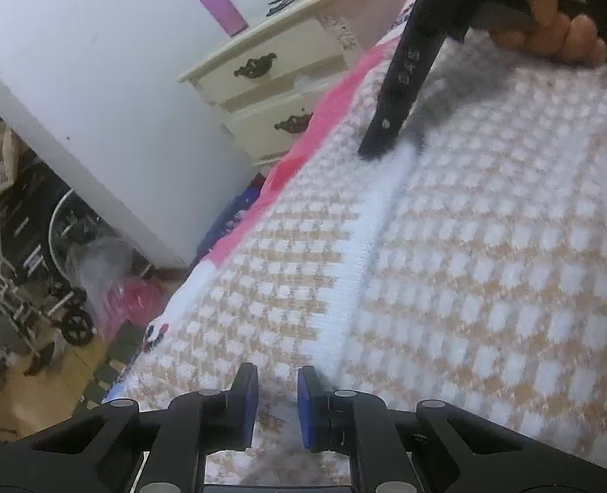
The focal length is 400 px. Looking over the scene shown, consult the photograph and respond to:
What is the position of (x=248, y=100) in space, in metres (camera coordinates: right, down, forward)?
(-0.138, -0.384, 0.994)

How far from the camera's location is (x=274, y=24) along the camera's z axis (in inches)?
30.01

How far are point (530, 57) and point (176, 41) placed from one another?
3.794ft

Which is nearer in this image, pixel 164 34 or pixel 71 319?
pixel 164 34

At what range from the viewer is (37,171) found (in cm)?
118.4

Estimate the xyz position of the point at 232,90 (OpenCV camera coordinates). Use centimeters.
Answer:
(-18.1, -41.5, 99.5)

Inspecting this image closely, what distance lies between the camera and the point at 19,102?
2.712ft

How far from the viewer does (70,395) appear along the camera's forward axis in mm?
1233

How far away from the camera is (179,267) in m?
1.258

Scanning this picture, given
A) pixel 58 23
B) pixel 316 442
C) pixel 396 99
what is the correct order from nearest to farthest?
pixel 316 442, pixel 396 99, pixel 58 23

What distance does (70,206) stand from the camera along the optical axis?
4.134 feet

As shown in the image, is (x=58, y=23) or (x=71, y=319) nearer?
(x=58, y=23)

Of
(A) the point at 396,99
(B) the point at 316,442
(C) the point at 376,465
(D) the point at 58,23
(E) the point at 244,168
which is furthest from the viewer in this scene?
(E) the point at 244,168

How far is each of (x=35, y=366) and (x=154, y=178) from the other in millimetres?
1042

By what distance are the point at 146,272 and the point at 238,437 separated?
1297 mm

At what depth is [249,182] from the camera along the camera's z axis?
4.301 feet

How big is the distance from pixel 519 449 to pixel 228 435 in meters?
0.068

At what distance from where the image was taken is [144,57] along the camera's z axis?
1.024 metres

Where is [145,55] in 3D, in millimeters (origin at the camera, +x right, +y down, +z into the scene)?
(-449, -577, 1026)

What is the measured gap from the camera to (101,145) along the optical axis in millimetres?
994

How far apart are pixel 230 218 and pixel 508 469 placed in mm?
1238

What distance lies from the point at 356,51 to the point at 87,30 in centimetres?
75.8
